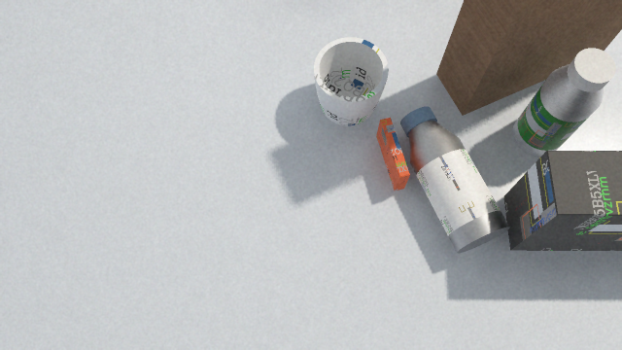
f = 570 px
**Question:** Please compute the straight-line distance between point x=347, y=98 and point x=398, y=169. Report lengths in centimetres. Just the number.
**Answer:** 7.4

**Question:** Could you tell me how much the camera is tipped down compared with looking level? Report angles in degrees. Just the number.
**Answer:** 69

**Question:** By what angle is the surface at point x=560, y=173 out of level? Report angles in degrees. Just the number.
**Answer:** 0

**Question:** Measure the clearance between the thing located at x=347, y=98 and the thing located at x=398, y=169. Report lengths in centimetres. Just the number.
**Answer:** 1.5

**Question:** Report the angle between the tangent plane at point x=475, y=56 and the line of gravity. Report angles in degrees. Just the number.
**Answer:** 0

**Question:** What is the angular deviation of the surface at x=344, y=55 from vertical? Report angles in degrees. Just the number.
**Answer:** 5

